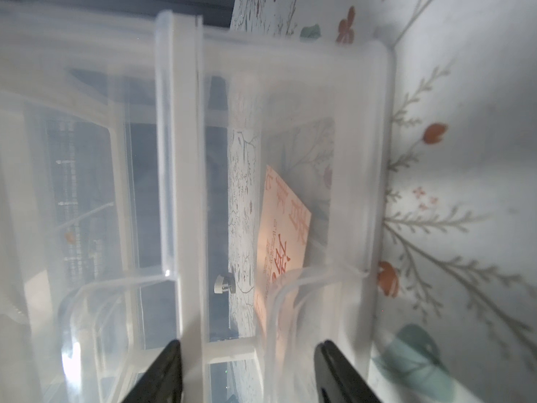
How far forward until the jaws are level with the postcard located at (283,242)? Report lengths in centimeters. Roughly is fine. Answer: Approx. 8 centimeters
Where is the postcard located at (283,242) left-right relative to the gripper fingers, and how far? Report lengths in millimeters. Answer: Right 20 millimeters
